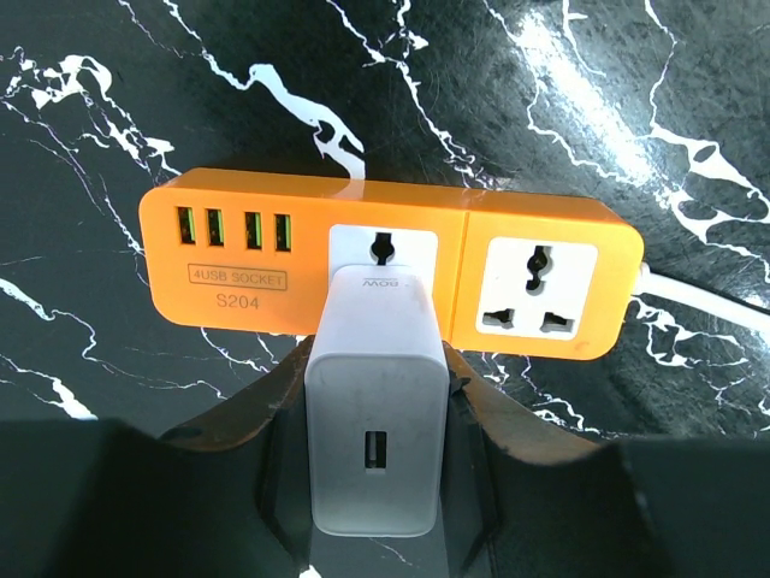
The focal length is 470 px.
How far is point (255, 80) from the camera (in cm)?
15.8
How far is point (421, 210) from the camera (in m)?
0.14
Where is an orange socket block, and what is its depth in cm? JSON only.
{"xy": [241, 264], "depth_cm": 15.0}
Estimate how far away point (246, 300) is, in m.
0.16
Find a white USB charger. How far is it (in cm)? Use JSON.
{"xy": [373, 410], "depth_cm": 10.5}
